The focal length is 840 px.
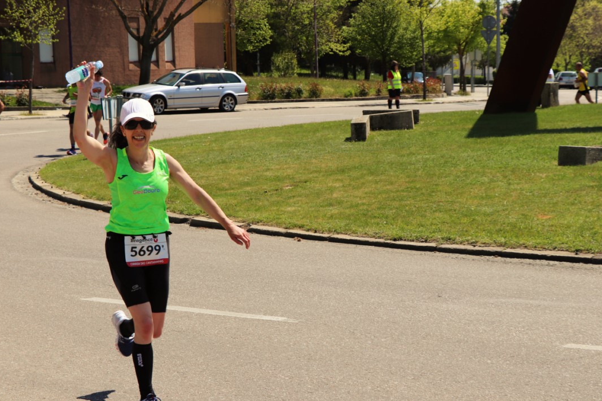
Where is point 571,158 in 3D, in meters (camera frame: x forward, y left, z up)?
(13.82, -4.49, 0.69)

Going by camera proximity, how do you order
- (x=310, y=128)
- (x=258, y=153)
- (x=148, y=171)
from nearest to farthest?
(x=148, y=171)
(x=258, y=153)
(x=310, y=128)

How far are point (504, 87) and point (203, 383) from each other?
19151 millimetres

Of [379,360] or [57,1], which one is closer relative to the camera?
[379,360]

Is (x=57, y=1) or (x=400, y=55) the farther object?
(x=400, y=55)

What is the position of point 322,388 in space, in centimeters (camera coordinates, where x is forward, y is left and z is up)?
(519, -13, -116)

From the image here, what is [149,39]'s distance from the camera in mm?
41998

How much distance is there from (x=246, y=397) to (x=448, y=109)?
29434mm

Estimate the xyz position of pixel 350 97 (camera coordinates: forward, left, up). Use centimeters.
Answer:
(4271, -254, 526)

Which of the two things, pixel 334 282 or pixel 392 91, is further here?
pixel 392 91

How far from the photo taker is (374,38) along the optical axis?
68976 mm

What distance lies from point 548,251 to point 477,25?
4737 cm

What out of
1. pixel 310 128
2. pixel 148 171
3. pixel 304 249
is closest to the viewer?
pixel 148 171

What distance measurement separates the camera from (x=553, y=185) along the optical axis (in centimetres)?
1240

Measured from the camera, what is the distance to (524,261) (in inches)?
358

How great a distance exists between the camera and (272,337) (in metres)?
6.33

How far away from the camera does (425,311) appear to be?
708cm

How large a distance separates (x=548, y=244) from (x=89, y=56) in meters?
40.8

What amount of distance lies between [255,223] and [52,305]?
4.35 metres

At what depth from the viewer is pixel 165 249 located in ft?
16.1

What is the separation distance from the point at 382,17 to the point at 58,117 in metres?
42.3

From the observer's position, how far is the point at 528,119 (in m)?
21.3

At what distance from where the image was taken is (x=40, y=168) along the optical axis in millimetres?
17211
